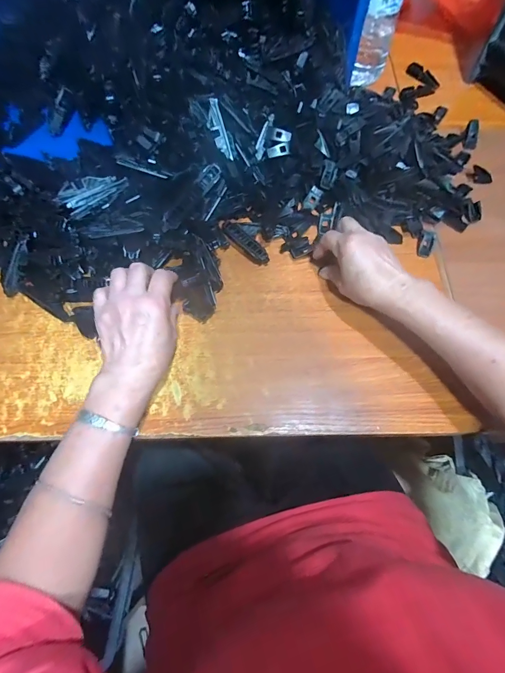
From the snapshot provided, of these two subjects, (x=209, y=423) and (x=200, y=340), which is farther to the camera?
(x=200, y=340)

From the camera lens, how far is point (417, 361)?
1.340 ft

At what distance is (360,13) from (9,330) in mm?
609

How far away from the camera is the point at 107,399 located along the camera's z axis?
31.5 cm

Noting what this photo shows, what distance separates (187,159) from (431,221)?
1.142 feet

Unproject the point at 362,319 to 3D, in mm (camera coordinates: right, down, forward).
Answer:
(142, -22, 433)

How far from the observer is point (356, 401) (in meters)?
0.392

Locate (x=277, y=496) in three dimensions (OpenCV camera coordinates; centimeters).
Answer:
(3.5, 22.8, 47.5)

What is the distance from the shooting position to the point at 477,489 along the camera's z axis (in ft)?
1.864

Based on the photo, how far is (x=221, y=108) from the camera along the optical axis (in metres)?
0.461

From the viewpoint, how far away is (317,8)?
1.492 ft

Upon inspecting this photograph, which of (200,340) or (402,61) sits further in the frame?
(402,61)

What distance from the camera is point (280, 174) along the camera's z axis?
492 millimetres

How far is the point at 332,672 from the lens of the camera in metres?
0.201

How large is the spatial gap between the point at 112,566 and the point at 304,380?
554 mm

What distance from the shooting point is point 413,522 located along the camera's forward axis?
0.427 m

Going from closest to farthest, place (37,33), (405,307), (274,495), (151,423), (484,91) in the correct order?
(405,307) → (151,423) → (274,495) → (37,33) → (484,91)

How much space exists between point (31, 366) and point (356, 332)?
15.87 inches

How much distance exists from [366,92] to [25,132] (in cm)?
50.4

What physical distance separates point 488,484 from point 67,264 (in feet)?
3.209

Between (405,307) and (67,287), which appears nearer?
(405,307)

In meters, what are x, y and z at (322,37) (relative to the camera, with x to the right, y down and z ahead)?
(0.098, -0.417, 0.467)

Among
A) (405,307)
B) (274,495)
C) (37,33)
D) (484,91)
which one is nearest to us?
(405,307)
